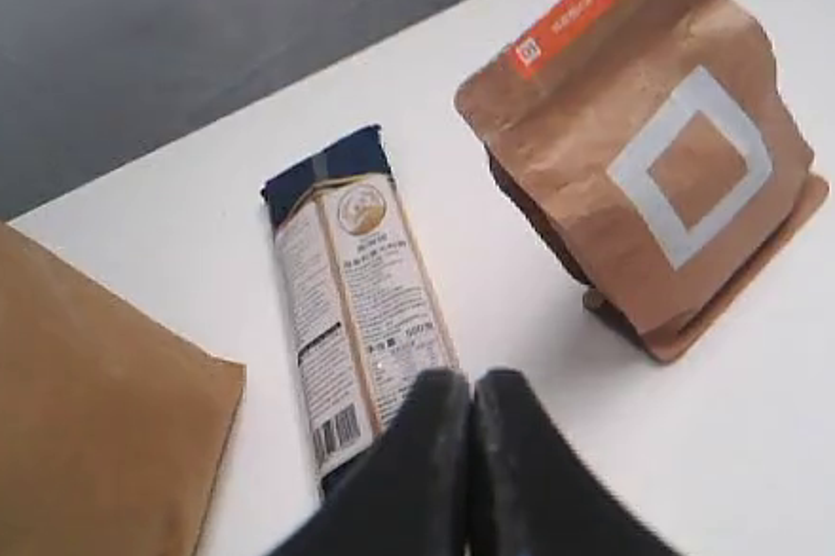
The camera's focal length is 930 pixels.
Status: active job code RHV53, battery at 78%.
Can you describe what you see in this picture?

A long dark blue and white packet with printed text and a barcode lies on a white surface, between a brown pouch with an orange label and a plain brown paper item, with my dark gripper fingers at the bottom.

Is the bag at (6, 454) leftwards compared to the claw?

Yes.

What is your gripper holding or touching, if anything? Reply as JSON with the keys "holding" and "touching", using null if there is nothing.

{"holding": null, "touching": null}

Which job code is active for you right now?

The active job code is RHV53.

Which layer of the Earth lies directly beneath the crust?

The mantle

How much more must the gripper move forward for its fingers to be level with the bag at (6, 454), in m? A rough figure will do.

0.22 m.

